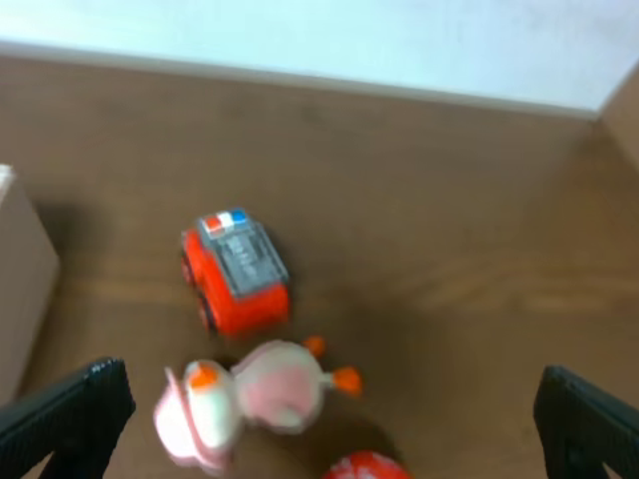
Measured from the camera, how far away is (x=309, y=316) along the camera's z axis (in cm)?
35.5

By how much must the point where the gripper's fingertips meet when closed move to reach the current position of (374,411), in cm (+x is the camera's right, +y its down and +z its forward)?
(3.9, 9.2, 22.0)

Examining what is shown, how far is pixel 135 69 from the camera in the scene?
52.3 cm

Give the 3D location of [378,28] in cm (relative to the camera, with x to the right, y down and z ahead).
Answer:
(7.3, -26.0, 52.7)

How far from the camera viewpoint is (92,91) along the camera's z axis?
48.5cm

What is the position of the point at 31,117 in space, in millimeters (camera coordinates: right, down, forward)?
(-295, -125, 443)

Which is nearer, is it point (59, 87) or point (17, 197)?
point (17, 197)

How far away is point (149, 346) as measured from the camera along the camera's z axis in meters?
0.32

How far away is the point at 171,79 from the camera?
52.5 centimetres

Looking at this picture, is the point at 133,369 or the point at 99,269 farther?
the point at 99,269

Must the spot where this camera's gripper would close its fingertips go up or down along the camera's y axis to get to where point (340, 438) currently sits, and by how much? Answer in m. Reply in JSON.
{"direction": "down", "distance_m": 0.104}

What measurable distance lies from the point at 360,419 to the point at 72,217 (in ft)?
0.96

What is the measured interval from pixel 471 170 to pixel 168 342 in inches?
15.16

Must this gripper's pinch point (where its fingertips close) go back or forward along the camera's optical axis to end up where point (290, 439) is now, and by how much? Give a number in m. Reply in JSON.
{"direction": "forward", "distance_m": 0.199}

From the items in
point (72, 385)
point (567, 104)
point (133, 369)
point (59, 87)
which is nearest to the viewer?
point (72, 385)

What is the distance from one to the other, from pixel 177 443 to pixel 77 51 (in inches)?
19.11

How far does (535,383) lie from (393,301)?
133 millimetres

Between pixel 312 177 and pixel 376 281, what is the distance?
138 mm

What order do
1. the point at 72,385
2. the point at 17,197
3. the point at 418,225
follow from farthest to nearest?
the point at 418,225, the point at 17,197, the point at 72,385

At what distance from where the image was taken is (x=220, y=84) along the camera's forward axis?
53.5 centimetres

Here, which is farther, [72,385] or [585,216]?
[585,216]

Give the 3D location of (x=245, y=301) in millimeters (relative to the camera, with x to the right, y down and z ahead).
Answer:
(-49, 41, 288)

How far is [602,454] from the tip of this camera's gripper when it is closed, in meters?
0.05

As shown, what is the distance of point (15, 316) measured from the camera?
0.917 feet

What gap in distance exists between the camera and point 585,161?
1.861ft

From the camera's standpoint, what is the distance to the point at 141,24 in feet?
1.64

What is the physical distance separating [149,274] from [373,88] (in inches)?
15.51
